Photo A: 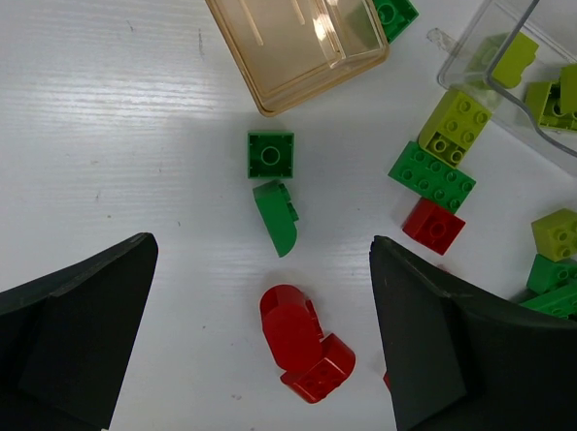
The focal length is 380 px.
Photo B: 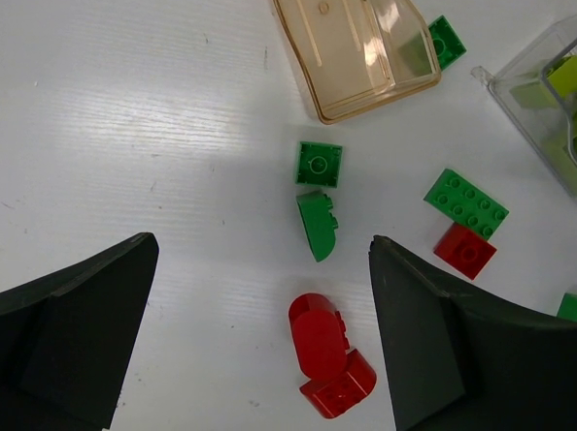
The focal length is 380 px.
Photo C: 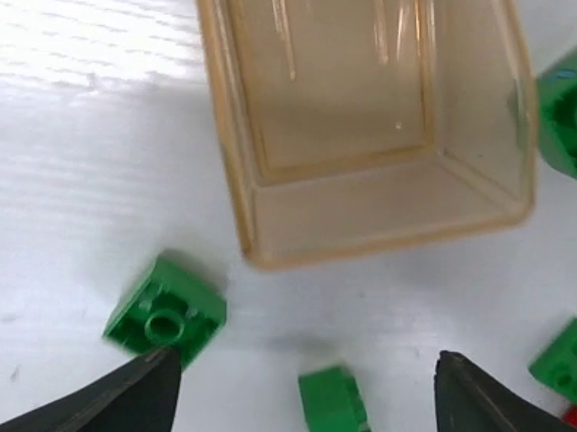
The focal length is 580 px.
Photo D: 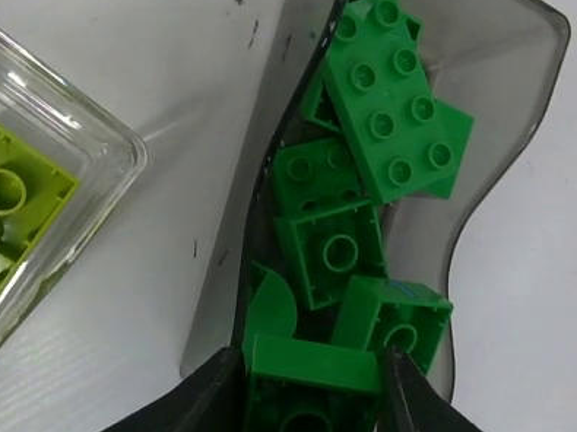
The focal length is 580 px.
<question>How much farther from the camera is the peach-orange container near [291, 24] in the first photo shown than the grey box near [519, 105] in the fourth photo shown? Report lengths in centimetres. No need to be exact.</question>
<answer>7 cm.</answer>
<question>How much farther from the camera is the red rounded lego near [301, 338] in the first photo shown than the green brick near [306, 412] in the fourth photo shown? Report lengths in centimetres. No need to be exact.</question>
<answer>16 cm.</answer>
